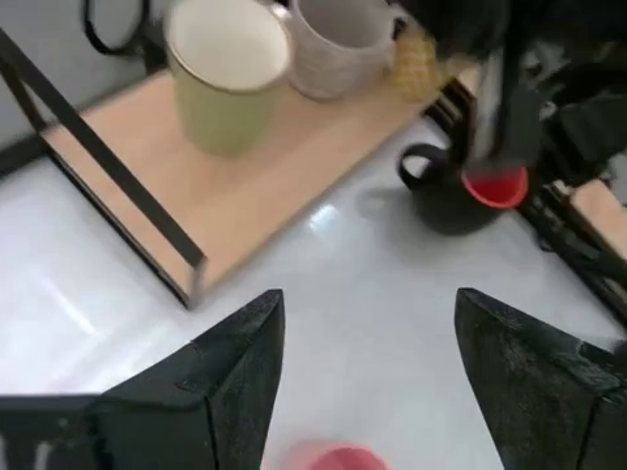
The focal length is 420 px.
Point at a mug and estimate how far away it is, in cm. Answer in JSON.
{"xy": [227, 37], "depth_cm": 32.3}
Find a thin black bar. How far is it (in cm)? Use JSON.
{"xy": [21, 73], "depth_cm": 24.5}
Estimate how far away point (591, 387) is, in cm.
6.0
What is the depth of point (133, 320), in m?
0.387
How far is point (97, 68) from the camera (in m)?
1.331
